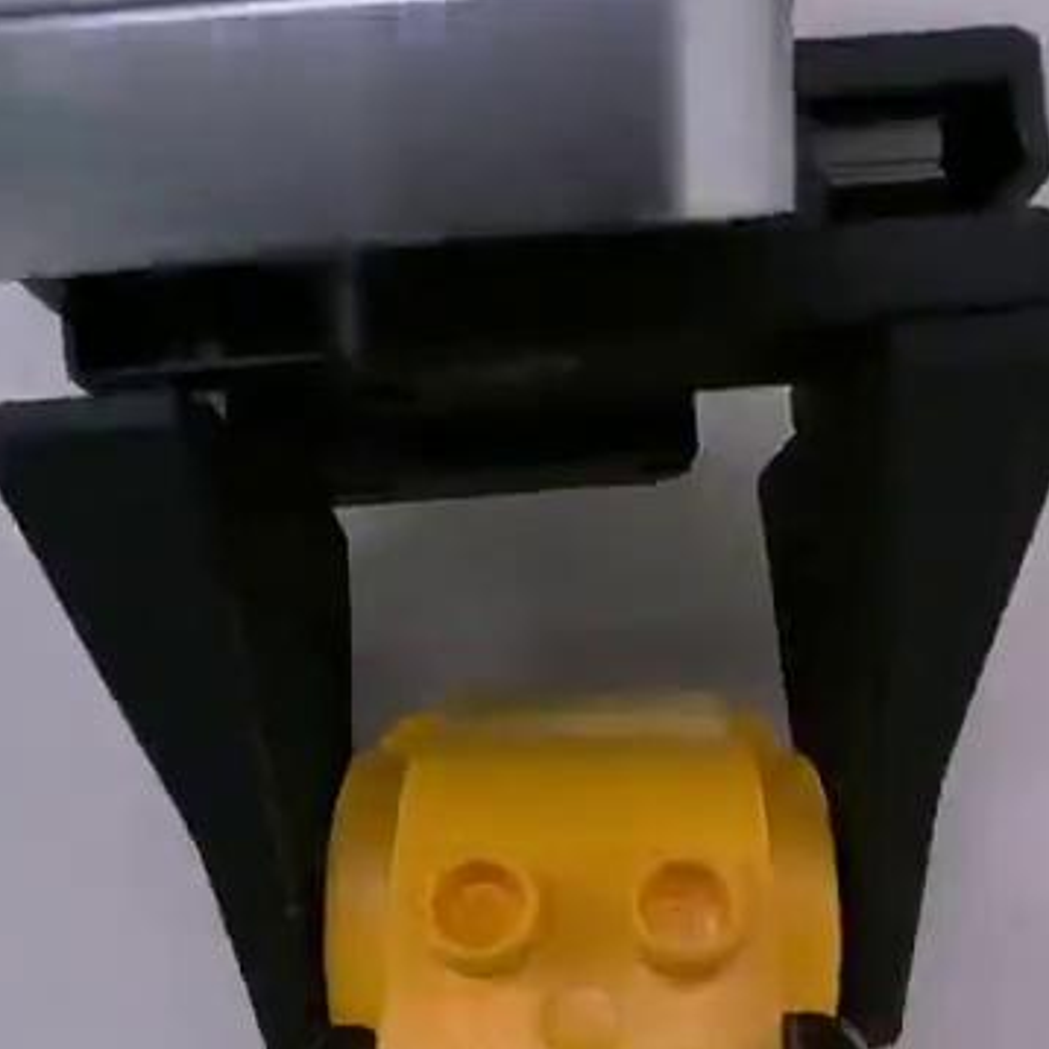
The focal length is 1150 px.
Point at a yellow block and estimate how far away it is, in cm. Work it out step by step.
Location: (581, 915)
Edges: (373, 1029), (777, 1029)
Span in pixels = 777 − 373 = 404 px
Real span ≈ 3.1 cm
Depth = focal length × real span / span in pixels = 1150 × 3.1 / 404 = 8.8 cm
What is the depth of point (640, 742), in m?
0.10
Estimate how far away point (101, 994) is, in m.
0.14
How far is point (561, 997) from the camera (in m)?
0.09
